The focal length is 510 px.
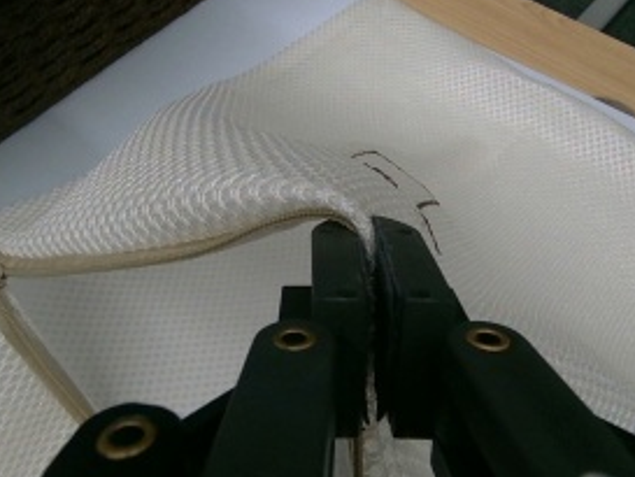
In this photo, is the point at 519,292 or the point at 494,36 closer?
the point at 519,292

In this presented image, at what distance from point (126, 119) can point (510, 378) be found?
29.2 centimetres

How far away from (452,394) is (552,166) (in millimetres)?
257

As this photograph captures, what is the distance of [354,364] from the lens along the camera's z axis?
0.08 m

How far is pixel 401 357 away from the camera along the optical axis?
0.08 meters

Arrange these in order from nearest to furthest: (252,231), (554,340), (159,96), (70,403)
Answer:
(252,231)
(70,403)
(554,340)
(159,96)

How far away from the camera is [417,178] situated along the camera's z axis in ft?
0.93

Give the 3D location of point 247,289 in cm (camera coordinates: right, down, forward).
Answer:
(-3.1, 2.2, 22.2)

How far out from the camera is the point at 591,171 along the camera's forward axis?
286 mm

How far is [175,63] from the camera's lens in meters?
0.33

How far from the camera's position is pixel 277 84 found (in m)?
0.32

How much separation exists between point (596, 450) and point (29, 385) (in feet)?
0.61

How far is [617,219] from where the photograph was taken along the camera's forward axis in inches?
10.89

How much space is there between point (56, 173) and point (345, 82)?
7.04 inches

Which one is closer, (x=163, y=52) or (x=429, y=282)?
(x=429, y=282)

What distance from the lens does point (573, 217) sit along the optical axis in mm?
277

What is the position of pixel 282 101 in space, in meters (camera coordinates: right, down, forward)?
(-0.021, -0.084, 0.309)

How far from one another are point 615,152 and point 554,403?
0.899 feet

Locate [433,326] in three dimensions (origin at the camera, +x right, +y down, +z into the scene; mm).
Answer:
(18, 14, 77)

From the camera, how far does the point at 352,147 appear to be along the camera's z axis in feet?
0.97

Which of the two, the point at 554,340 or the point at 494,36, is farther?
the point at 494,36

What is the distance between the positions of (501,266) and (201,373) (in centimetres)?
15.8

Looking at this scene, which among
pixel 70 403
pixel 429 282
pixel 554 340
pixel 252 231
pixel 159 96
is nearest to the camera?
pixel 429 282
